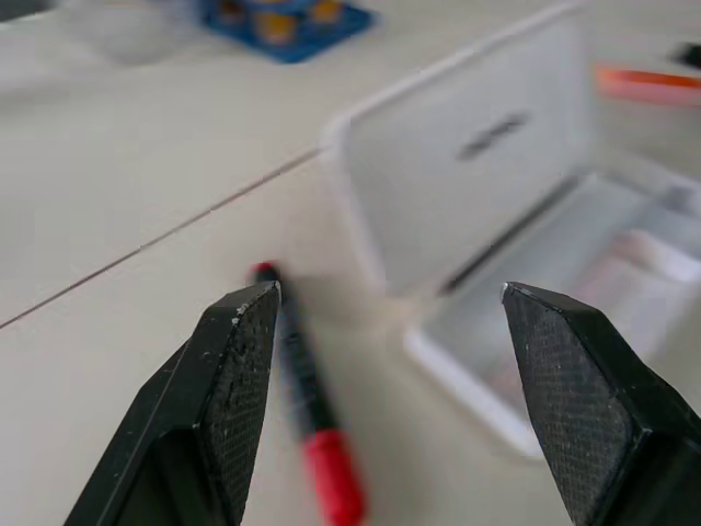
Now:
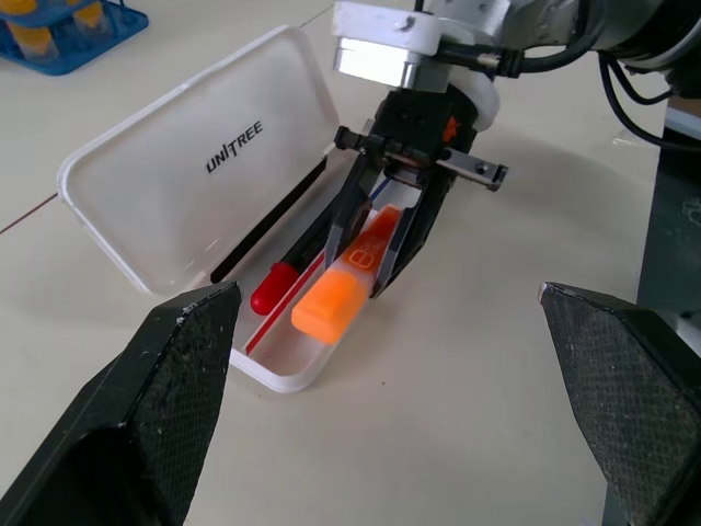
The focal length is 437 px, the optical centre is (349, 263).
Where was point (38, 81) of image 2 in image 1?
[270, 67]
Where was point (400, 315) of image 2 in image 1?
[692, 388]
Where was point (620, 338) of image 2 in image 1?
on the gripper
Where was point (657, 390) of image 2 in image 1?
on the gripper
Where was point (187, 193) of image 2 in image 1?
[439, 181]
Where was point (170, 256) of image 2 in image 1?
[407, 252]
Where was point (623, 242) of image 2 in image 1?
out of view
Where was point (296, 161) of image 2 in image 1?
[548, 169]
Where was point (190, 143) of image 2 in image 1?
[455, 123]
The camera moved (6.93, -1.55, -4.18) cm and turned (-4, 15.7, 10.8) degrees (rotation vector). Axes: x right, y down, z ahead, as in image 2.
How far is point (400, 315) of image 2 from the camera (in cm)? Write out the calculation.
In image 1: (692, 388)
Lens distortion: small
With the camera's turn undone = (692, 388) rotated by (4, -15.7, -10.8) degrees = (538, 294)
Shift in x = 538 − 400 = 138 px
Pixels from centre = 538 − 349 = 189 px
Depth = (focal length × move right − pixels from centre × move ahead) ÷ shift = (437 × 6.93 − 189 × (-4.18)) ÷ 138 = (3028.41 − (-790.02)) ÷ 138 = 3818.43 ÷ 138 = 27.7 cm
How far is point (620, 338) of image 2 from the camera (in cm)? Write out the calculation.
In image 1: it moves with the camera, so can't triangulate
Depth ≈ 7.2 cm
